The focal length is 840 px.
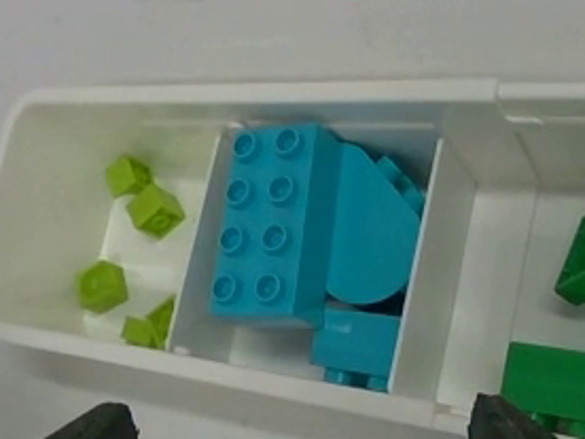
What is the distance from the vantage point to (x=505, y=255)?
0.280 metres

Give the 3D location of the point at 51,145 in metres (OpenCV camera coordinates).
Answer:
(-0.098, -0.029, 0.350)

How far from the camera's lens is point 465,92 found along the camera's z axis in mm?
241

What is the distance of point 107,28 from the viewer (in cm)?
42.3

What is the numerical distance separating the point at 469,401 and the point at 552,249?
0.057 m

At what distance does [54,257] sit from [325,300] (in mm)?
139

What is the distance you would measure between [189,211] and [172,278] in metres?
0.029

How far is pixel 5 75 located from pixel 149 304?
174 mm

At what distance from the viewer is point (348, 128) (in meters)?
0.277

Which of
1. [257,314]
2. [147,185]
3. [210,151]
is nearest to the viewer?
[257,314]

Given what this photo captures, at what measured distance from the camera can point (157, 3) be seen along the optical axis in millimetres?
410

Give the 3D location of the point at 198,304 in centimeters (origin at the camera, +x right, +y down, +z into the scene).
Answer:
(-3.4, 3.1, 30.1)

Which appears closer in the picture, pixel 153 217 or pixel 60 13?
pixel 153 217

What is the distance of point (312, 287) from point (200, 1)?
0.610 feet

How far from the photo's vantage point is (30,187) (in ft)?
1.130

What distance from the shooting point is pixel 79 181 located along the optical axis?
36.2cm

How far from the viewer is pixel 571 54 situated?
296 mm

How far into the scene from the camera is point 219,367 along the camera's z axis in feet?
0.825

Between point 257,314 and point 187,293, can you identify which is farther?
point 187,293

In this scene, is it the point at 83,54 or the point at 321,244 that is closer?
the point at 321,244

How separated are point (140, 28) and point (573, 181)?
8.97 inches

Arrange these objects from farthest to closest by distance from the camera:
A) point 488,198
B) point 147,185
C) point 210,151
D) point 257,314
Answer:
point 147,185
point 210,151
point 488,198
point 257,314

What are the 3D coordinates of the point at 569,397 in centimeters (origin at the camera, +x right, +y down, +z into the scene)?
(7.7, 4.9, 22.6)
